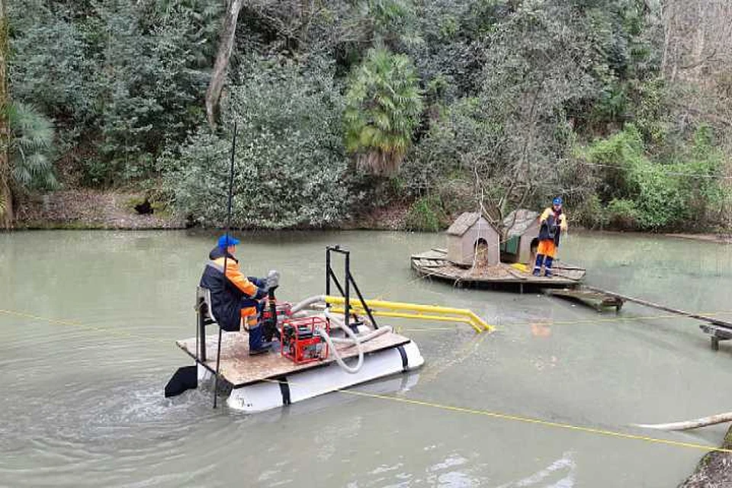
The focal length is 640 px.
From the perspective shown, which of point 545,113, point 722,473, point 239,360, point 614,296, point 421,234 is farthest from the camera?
point 421,234

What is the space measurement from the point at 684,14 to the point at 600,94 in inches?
195

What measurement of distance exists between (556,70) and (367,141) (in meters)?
5.66

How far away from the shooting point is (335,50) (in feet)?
74.4

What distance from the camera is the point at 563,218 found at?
11.8 m

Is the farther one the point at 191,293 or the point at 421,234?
the point at 421,234

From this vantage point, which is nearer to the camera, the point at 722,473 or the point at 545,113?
the point at 722,473

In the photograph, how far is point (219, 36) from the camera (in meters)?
21.4

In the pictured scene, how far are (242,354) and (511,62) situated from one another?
1050 centimetres

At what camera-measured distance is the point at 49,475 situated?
16.6 ft

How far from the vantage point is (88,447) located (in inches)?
216

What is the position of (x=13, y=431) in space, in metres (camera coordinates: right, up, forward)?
(-3.15, -1.68, 5.75)

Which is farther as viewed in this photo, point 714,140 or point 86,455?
point 714,140

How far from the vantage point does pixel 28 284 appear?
37.4ft

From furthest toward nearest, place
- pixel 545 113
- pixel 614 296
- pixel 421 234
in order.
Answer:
pixel 421 234 > pixel 545 113 > pixel 614 296

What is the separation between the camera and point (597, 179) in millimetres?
19938

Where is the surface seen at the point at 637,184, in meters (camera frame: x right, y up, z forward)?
(8.40, 1.83, 19.97)

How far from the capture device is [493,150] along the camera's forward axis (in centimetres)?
1802

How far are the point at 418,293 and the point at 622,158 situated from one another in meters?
11.4

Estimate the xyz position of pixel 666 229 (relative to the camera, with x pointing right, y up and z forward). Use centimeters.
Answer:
(935, 44, 2009)

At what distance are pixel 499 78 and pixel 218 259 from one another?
11.5 meters

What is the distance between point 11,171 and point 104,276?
6.83 m

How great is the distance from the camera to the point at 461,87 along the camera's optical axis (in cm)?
2356
